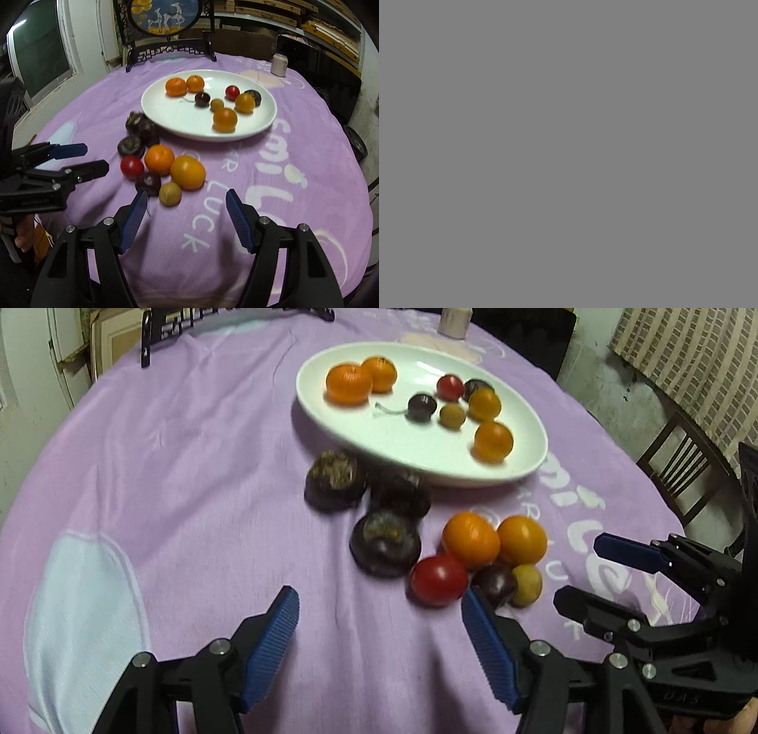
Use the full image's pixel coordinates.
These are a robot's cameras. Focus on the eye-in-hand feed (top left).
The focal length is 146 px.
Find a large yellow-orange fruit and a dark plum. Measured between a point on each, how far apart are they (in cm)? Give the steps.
Large yellow-orange fruit: at (188, 172), depth ≈ 15.1 cm
Dark plum: at (148, 182), depth ≈ 15.2 cm
Difference across the image ≈ 4.4 cm
Depth difference = 15.2 − 15.1 = 0.1 cm
Straight-line distance = √(difference across the image² + depth difference²) = √(4.4² + 0.1²) = 4.4 cm
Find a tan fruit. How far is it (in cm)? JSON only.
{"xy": [170, 193], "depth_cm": 14.6}
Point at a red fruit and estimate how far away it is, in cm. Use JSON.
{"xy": [132, 167], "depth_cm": 16.6}
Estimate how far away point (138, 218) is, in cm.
9.3
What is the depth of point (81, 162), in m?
0.20
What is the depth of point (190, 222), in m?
0.14
